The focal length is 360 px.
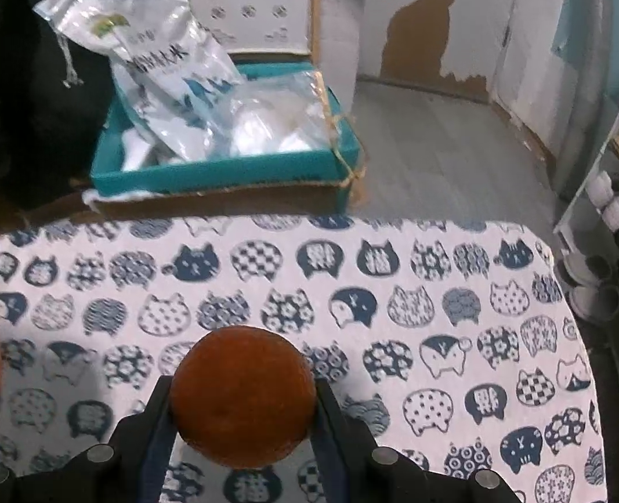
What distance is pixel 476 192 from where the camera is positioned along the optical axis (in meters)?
1.06

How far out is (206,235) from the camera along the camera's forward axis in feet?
0.99

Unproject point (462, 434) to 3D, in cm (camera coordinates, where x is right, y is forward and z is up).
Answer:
(12.4, 23.2, -13.2)

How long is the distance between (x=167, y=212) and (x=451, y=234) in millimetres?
352

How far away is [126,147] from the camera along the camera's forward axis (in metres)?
0.48

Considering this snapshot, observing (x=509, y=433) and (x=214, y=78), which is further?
(x=214, y=78)

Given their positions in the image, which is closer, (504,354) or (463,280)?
(504,354)

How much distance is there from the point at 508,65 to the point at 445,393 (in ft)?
5.63

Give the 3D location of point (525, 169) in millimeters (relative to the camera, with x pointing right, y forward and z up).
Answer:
(869, 1216, 345)

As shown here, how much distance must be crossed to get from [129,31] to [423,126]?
1.15 meters

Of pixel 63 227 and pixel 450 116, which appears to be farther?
pixel 450 116

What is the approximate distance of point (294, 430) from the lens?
0.09 meters

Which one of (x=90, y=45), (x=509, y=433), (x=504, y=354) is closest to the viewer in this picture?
(x=509, y=433)

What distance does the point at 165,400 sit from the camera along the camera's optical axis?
9.3 centimetres

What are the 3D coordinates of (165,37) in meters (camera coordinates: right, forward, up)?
(-0.197, 0.444, 0.336)

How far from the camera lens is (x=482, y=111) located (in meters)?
1.49

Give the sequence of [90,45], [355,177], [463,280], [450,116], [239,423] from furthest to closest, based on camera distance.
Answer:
[450,116], [355,177], [90,45], [463,280], [239,423]

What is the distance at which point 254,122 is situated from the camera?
1.506 ft

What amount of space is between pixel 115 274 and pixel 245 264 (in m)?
0.11

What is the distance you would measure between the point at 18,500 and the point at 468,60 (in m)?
1.85

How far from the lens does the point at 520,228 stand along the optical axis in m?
0.34

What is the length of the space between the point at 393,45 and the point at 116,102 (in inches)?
50.58

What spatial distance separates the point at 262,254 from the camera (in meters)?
0.30
